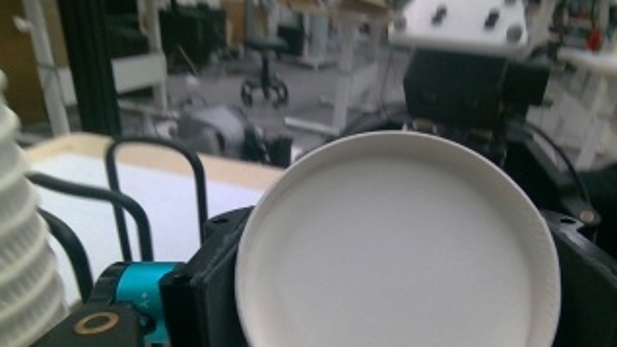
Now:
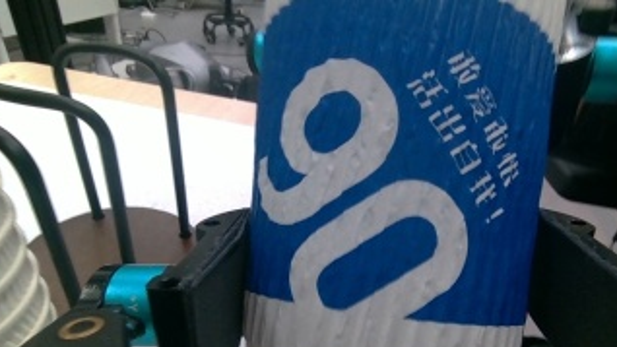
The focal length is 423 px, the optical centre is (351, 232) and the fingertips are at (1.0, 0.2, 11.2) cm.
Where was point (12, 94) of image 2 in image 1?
[70, 189]
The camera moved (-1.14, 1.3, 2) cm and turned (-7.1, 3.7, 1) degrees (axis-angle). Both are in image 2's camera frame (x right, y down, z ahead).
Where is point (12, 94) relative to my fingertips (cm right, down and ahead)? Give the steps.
In image 1: (70, 189)
Lens distortion: small
Without the rotation = (70, 189) rotated by (7.1, -3.7, -1) degrees = (21, 137)
Disparity in y = 137 - 94 = 43 px
Pixels from centre = 137 - 232 = -95 px
Depth = (focal length * move down - pixels from centre * move ahead) / disparity = (423 * 1.3 - (-95) * 2) / 43 = (549.9 - (-190)) / 43 = 739.9 / 43 = 17.2 cm
Right of the camera: about -14.0 cm
Down from the camera: about -5.7 cm
From the fingertips = (right, down, depth) - fingertips = (-14.0, -5.7, 17.2) - (1.0, 0.2, 11.2) = (-15.0, -5.9, 6.0) cm
Between the fingers? no
